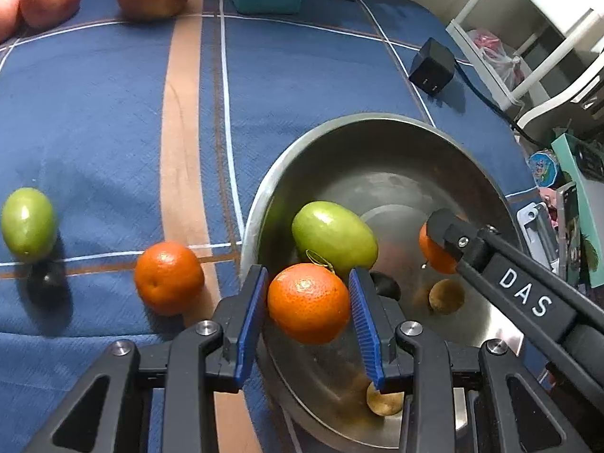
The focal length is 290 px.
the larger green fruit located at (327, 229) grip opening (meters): 0.029
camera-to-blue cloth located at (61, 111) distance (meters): 0.152
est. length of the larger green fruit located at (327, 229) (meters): 0.049
